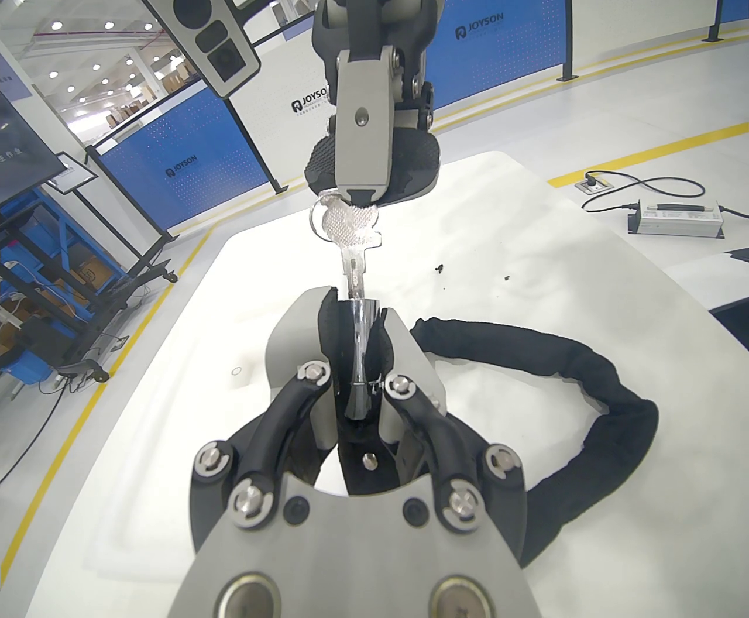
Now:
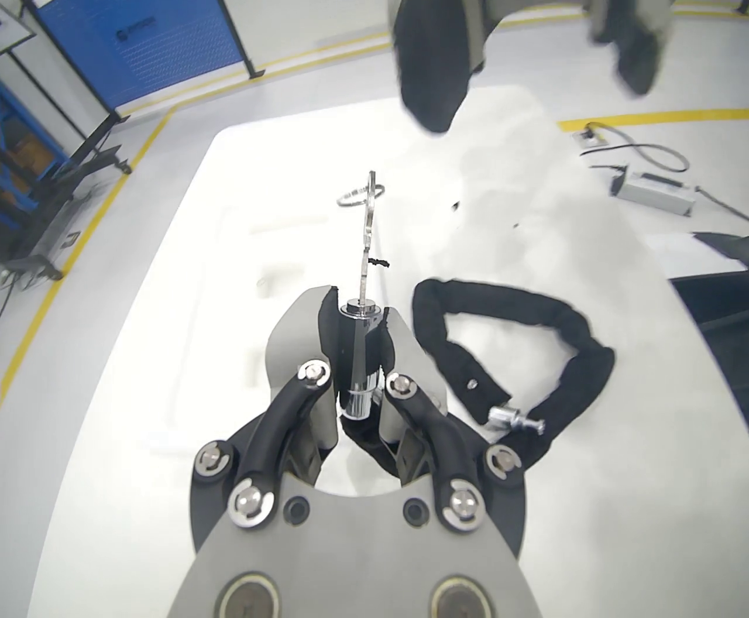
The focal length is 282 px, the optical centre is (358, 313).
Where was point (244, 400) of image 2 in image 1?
hidden
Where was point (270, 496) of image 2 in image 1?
on the gripper
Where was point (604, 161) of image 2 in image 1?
[612, 203]
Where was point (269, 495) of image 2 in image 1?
on the gripper
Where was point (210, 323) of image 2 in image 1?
[183, 418]
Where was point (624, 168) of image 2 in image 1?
[636, 205]
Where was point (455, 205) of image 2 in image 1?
[439, 267]
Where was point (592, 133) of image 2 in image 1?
[593, 181]
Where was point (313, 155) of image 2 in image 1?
[307, 243]
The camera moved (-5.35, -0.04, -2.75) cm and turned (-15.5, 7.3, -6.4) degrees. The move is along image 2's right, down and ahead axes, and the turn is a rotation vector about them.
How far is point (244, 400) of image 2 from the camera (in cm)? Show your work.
Match in image 1: hidden, so can't triangulate
Depth ≈ 22.2 cm
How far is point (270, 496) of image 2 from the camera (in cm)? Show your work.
Match in image 1: it moves with the camera, so can't triangulate
Depth ≈ 6.0 cm
